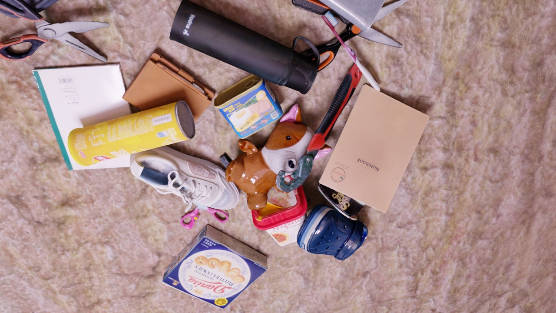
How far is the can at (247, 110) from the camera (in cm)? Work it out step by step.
Opposite edges: (225, 119), (271, 91)
Physical size across the line of sight ~ 9.9 cm
Size in the image = sqrt((271 - 225)**2 + (119 - 91)**2) = 54 px
Focal length ~ 400 px
Depth = focal length * physical size / size in the image = 400 * 9.9 / 54 = 73.3 cm
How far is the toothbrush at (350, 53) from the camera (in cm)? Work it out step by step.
Opposite edges: (326, 14), (380, 90)
Physical size across the line of sight ~ 16.5 cm
Size in the image = sqrt((380 - 326)**2 + (90 - 14)**2) = 93 px
Depth = focal length * physical size / size in the image = 400 * 16.5 / 93 = 71.0 cm
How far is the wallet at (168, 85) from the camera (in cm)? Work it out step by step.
Opposite edges: (137, 73), (200, 116)
Physical size across the line of sight ~ 13.6 cm
Size in the image = sqrt((200 - 137)**2 + (116 - 73)**2) = 76 px
Depth = focal length * physical size / size in the image = 400 * 13.6 / 76 = 71.6 cm
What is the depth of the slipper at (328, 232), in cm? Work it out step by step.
Opposite edges: (304, 220), (359, 247)
Physical size across the line of sight ~ 12.8 cm
Size in the image = sqrt((359 - 304)**2 + (247 - 220)**2) = 61 px
Depth = focal length * physical size / size in the image = 400 * 12.8 / 61 = 83.9 cm
